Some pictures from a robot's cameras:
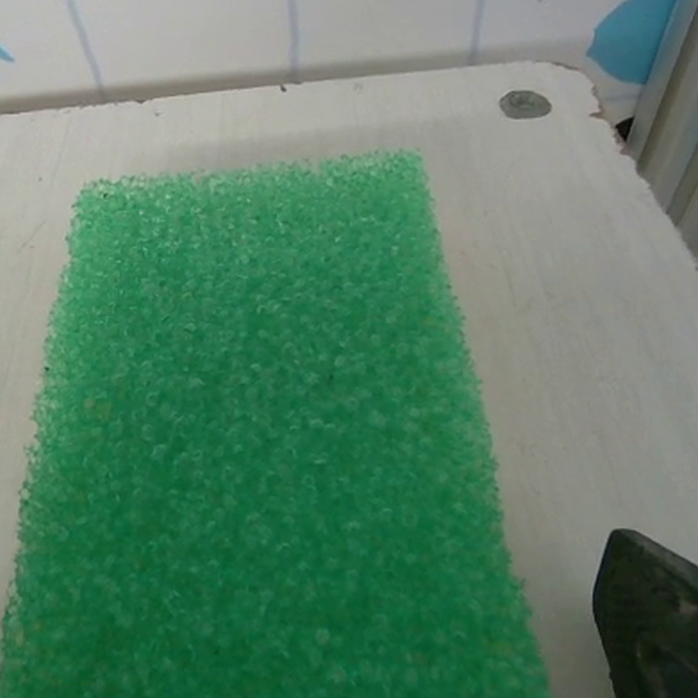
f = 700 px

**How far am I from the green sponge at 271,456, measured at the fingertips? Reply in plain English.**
The green sponge at 271,456 sits 0.015 m from the gripper's fingertips.

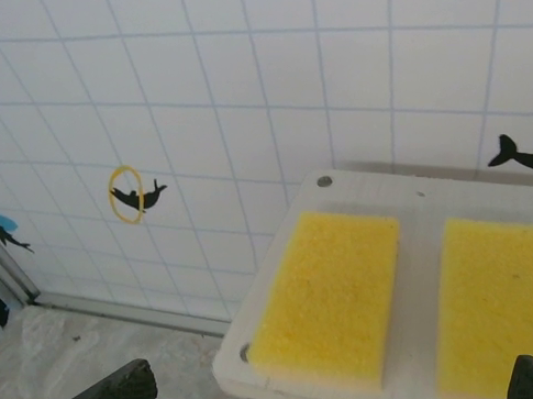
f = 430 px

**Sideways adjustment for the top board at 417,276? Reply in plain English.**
The sideways correction needed to align the end effector with the top board at 417,276 is 0.055 m to the right.

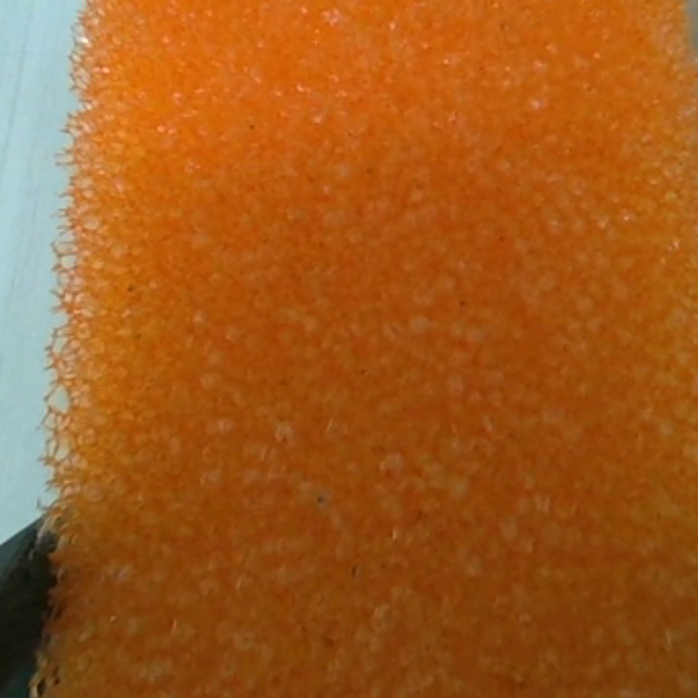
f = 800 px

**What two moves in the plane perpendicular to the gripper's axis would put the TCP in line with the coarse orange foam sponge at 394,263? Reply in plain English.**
Centering the claw on the coarse orange foam sponge at 394,263 means moving it 0.001 m to the left and 0.031 m up.

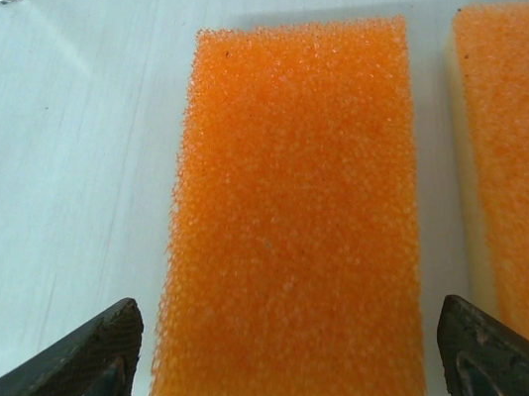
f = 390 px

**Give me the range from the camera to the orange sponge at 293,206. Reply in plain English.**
The orange sponge at 293,206 appears at a camera distance of 0.104 m.

